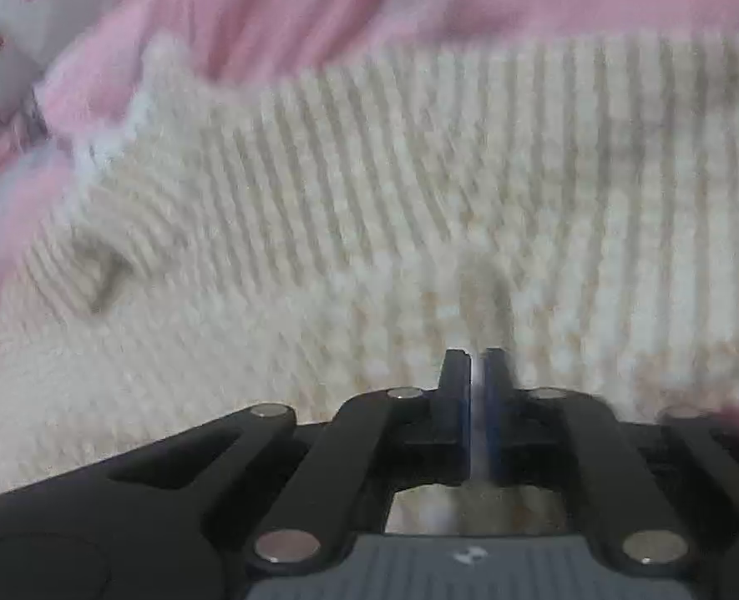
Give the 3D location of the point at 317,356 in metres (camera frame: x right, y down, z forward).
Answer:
(-0.017, 0.018, 0.198)

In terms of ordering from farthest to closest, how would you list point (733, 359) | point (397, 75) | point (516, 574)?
point (397, 75) > point (733, 359) > point (516, 574)

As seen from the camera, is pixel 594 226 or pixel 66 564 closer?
pixel 66 564

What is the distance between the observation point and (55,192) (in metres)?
0.432

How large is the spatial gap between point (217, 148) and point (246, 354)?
104 mm

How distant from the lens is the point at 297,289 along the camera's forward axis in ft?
0.756

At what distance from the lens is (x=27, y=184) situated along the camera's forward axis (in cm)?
46.3

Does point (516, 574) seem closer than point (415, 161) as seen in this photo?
Yes

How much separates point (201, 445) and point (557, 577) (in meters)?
0.051

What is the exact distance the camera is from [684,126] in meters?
0.194

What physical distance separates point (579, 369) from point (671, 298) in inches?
1.34

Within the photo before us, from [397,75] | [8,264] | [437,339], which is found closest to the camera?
[437,339]

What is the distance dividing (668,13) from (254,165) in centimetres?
17.6

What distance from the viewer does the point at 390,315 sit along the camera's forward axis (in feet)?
0.631

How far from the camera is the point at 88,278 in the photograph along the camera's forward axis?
32.3cm

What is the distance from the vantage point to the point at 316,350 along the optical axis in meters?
0.199

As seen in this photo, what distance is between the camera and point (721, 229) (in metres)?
0.170

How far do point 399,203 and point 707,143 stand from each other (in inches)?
4.48

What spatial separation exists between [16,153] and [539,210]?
558 mm

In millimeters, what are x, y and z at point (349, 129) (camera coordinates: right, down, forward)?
(-9, -67, 242)

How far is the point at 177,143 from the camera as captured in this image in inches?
11.59

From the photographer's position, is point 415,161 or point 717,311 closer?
point 717,311

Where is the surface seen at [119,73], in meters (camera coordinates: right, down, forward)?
(-0.180, -0.151, 0.391)
